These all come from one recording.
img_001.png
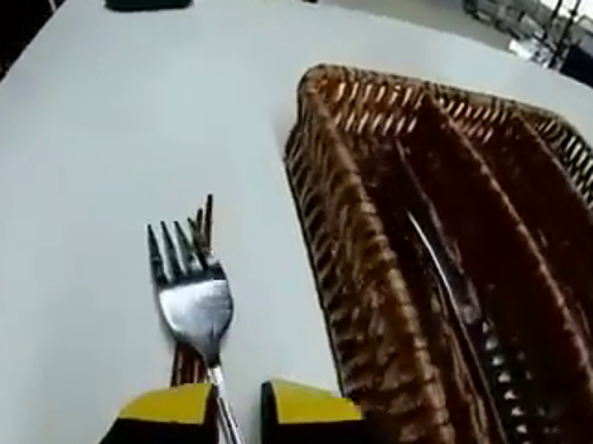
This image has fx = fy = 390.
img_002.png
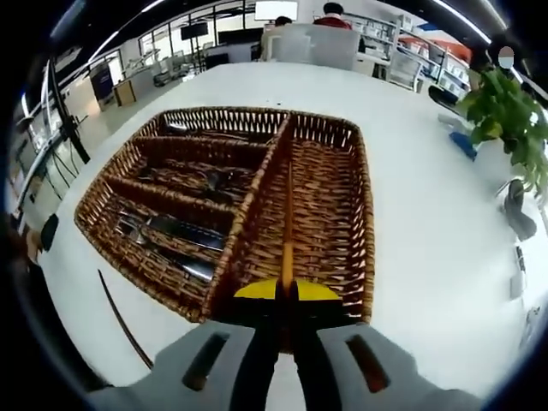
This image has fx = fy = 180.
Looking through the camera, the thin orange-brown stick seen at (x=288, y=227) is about 16.3 centimetres away.
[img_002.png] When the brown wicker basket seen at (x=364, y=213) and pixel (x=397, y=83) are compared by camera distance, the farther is pixel (x=397, y=83).
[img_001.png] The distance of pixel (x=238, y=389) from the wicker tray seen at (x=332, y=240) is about 7.0 centimetres.
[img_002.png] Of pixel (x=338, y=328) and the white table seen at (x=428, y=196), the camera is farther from the white table seen at (x=428, y=196).
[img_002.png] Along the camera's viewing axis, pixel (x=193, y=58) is 315.9 centimetres out.
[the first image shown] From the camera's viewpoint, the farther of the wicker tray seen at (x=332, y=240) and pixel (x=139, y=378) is the wicker tray seen at (x=332, y=240).
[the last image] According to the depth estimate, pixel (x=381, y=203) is 19.9 centimetres from the camera.
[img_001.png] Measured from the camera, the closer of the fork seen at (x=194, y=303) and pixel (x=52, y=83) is the fork seen at (x=194, y=303).
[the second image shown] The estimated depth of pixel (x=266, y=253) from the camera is 15.5 centimetres.
